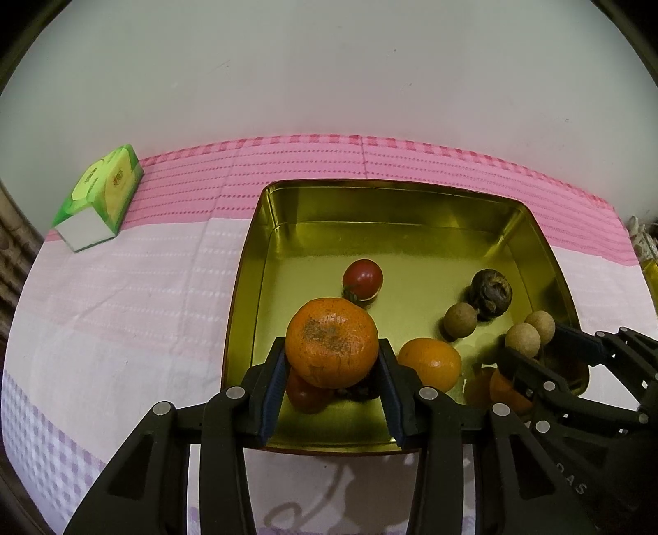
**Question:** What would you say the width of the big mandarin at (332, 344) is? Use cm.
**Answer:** Just about 3.9cm.

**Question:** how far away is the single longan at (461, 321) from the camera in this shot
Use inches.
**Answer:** That's 5.9in.

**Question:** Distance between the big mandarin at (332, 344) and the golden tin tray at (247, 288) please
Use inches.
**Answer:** I get 3.0in.

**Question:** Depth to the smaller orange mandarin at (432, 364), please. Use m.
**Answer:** The camera is 0.125m from the smaller orange mandarin at (432, 364).

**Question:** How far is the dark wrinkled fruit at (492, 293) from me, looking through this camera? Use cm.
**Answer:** I'd say 15.8cm.

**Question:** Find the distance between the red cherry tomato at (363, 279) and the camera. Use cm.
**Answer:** I'd estimate 16.4cm.

